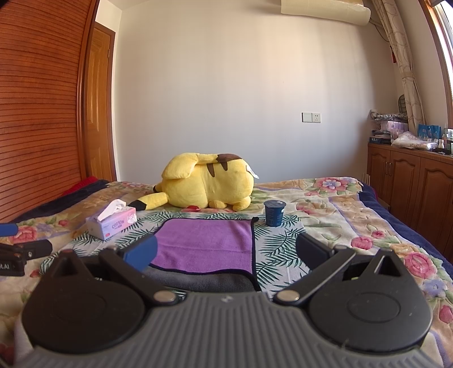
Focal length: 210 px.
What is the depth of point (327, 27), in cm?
130.6
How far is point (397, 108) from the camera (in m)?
1.37
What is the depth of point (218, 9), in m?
1.40
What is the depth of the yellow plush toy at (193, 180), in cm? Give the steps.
Physical size ≈ 20.2 cm
Edge pixels: (193, 153), (193, 205)
Apparent size = 205 - 153 = 52 px
Distance = focal length · physical size / apparent size = 210 · 20.2 / 52 = 81.6 cm
